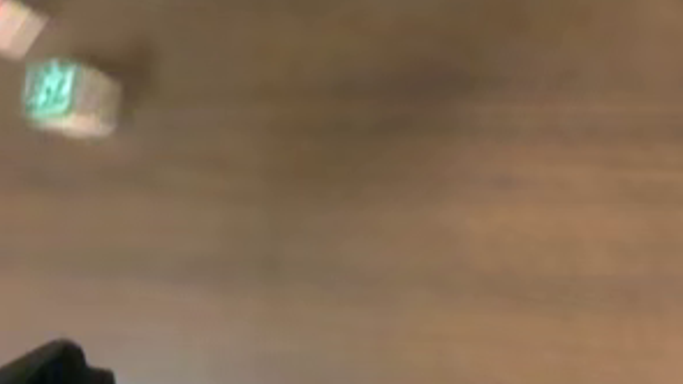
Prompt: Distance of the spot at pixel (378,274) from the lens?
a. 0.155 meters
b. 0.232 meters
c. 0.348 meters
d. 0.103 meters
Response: c.

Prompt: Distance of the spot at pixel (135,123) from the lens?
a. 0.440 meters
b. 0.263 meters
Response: a.

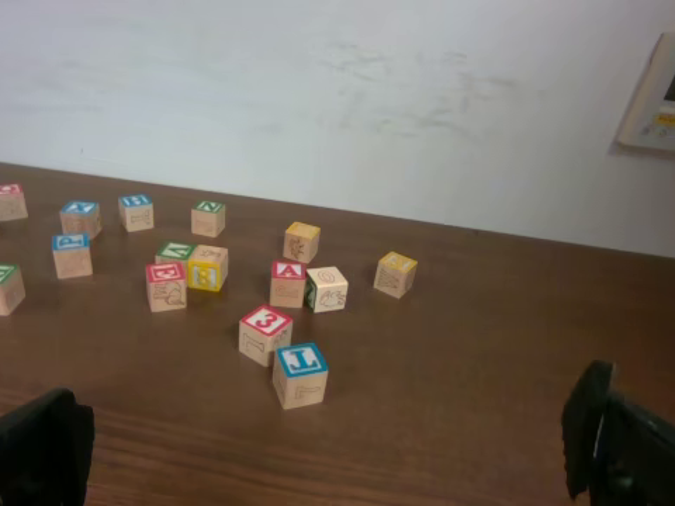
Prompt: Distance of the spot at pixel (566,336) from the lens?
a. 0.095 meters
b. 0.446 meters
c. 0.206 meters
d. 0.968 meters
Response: b.

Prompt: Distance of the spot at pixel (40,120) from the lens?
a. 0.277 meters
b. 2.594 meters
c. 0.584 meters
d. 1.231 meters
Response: c.

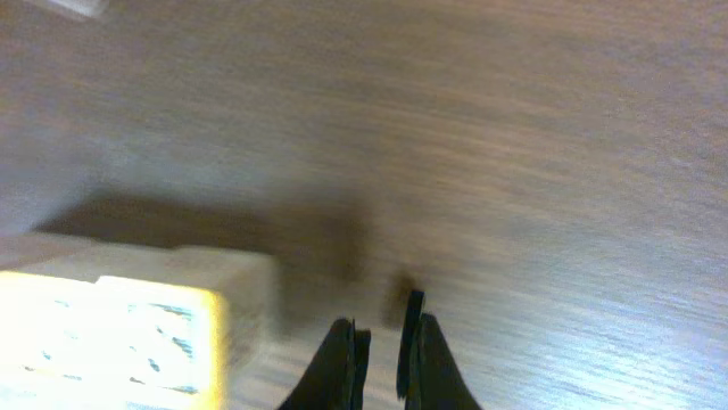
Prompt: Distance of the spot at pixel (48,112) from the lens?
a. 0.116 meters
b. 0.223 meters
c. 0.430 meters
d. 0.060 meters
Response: a.

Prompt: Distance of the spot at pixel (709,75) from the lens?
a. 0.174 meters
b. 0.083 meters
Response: b.

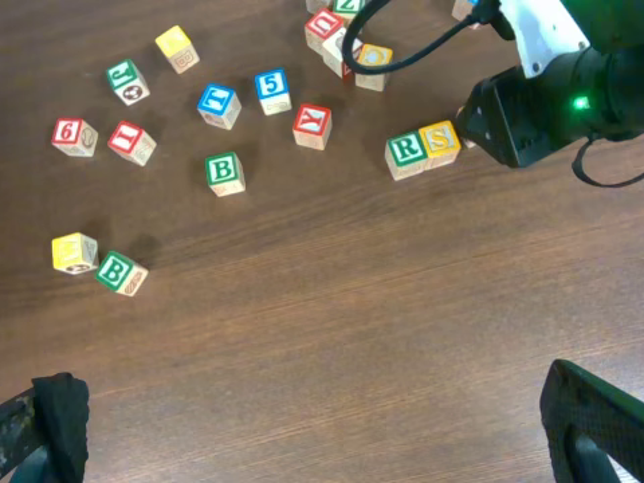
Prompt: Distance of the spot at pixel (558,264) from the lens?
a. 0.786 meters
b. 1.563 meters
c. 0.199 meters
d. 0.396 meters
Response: d.

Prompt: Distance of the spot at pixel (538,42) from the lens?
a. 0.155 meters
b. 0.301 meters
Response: b.

